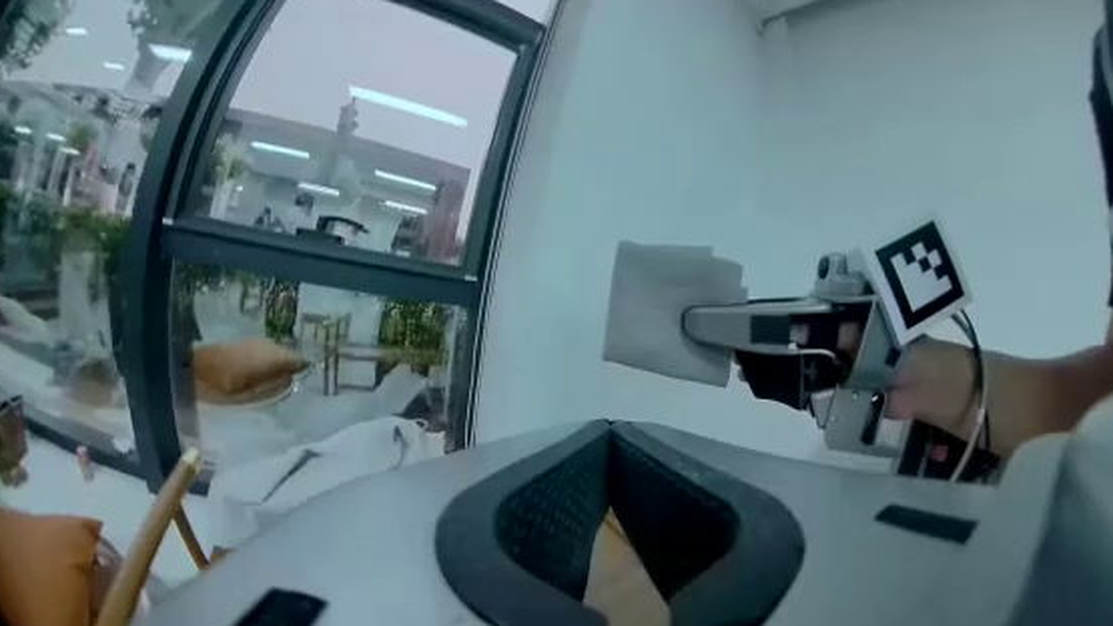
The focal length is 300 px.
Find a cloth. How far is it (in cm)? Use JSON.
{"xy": [656, 309], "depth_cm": 23.1}
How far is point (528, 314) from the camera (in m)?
0.570
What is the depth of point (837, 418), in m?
0.167
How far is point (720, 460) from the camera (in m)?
0.073
